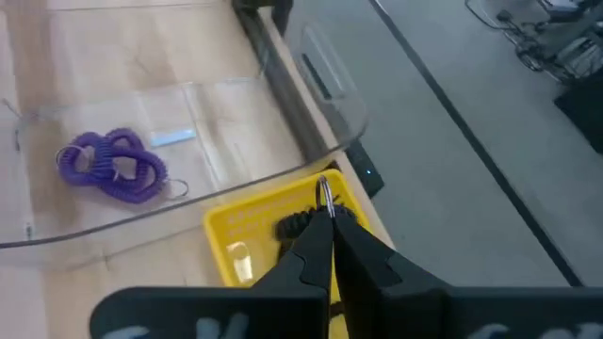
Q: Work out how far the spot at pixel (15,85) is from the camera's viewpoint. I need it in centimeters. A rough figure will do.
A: Estimated at 27 cm.
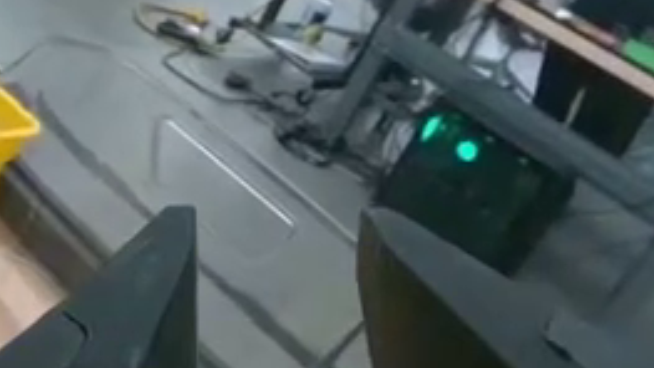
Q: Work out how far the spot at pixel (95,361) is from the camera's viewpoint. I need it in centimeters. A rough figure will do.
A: Estimated at 6 cm.
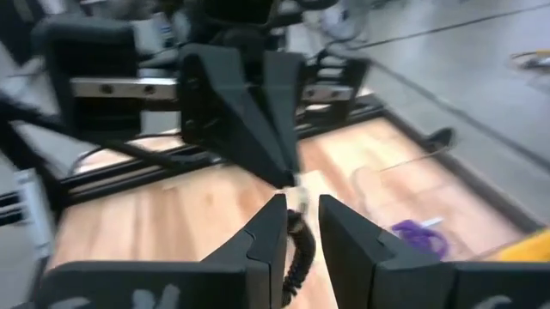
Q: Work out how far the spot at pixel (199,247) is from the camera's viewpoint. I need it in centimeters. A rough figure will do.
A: Estimated at 45 cm.
